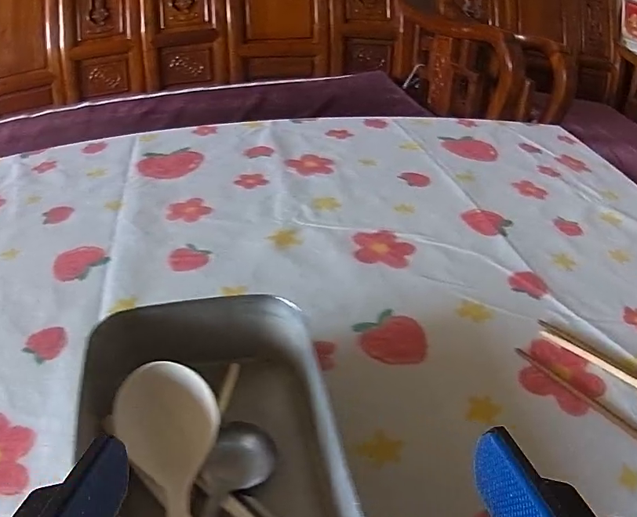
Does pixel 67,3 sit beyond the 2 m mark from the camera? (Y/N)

N

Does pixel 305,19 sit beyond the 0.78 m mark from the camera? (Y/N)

Y

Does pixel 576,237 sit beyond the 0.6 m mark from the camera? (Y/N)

N

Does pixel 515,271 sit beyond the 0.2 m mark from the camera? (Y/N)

Y

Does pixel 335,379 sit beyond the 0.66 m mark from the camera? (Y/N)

N

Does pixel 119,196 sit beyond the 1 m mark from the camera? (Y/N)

N

